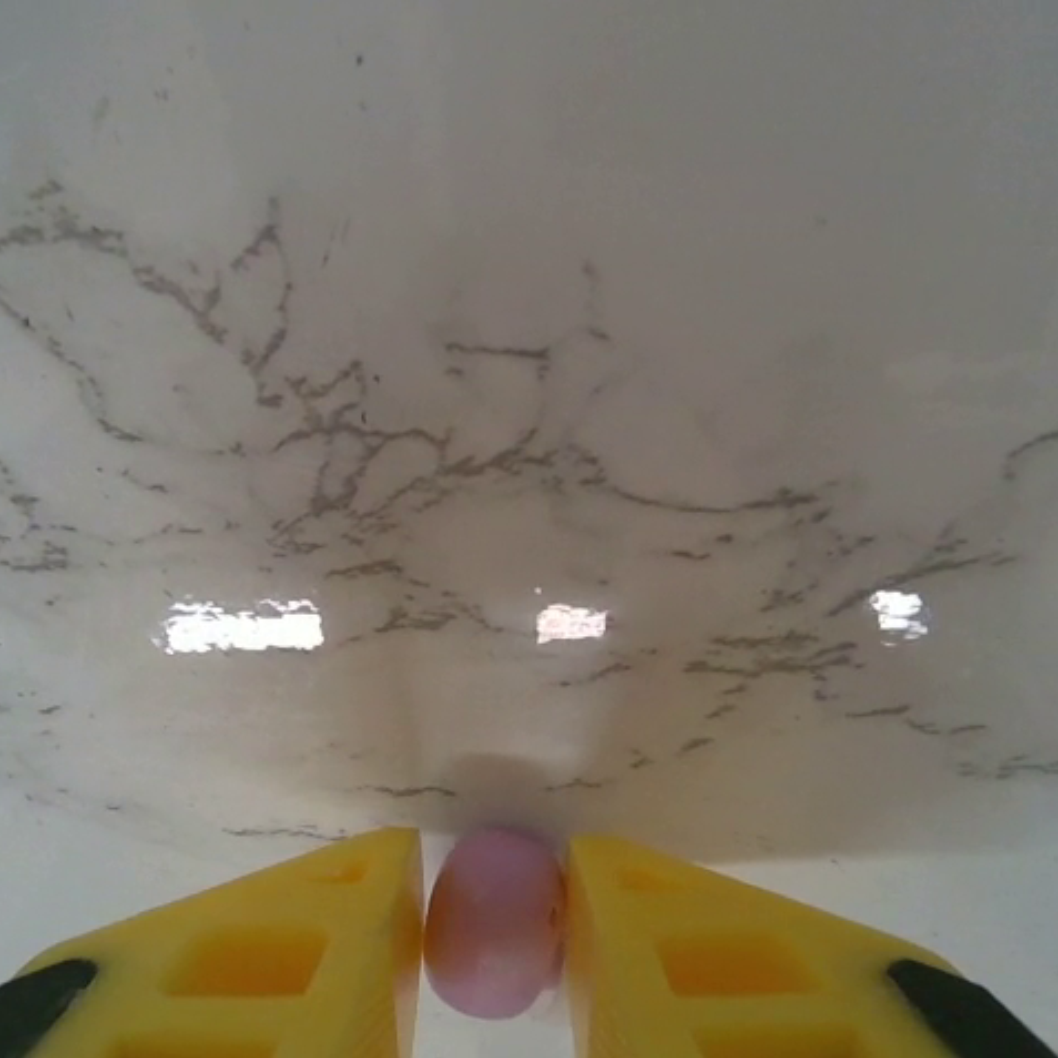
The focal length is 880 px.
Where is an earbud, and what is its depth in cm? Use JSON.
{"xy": [491, 932], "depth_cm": 8.7}
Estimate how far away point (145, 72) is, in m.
0.061
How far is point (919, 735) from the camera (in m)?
0.081
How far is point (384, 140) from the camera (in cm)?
6.1
